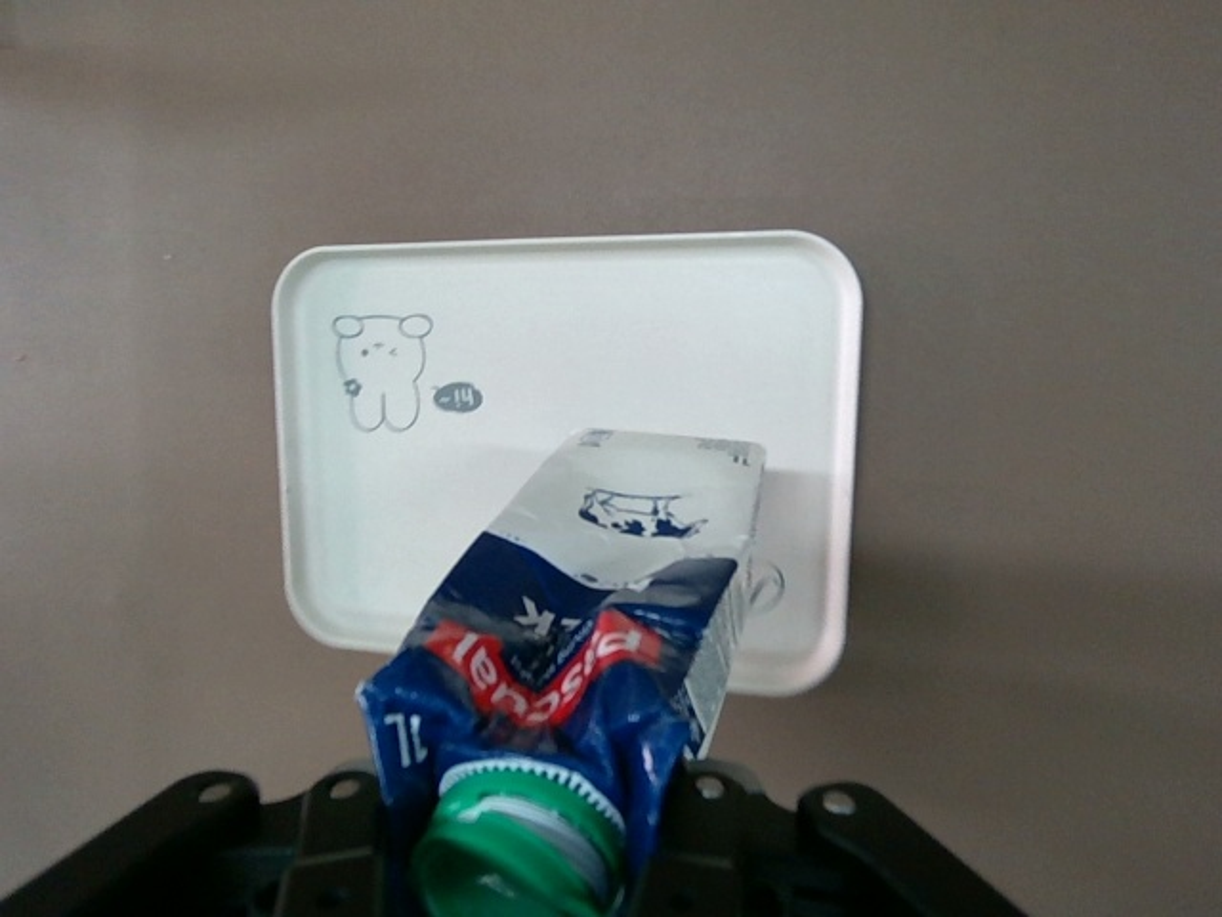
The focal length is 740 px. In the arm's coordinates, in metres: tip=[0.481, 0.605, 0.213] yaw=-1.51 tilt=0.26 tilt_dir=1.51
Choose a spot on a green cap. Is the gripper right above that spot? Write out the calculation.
Green cap: pixel (522, 849)
Where the gripper would land: (701, 542)
Gap right in the image ≈ 0.013 m (as if seen from straight overhead; perspective puts the point's pixel left of the landing spot)
Gap up in the image ≈ 0.010 m (as if seen from straight overhead; perspective puts the point's pixel below the landing spot)
Image right, in the arm's axes = (cos(yaw), sin(yaw)) = (cos(-1.51), sin(-1.51)) = (0.061, -0.998)
Image up, in the arm's axes = (-sin(yaw), cos(yaw)) = (0.998, 0.061)
Move = gap right × image right + gap up × image up = 0.013 × (0.061, -0.998) + 0.010 × (0.998, 0.061) = (0.011, -0.012) m
Target = tip + move = (0.481, 0.605) + (0.011, -0.012) = (0.492, 0.593) m
Distance to move = √(0.011² + (-0.012)²) = 0.016 m
Lined up (within 0.02 m)? 0.016 < 0.02, so yes
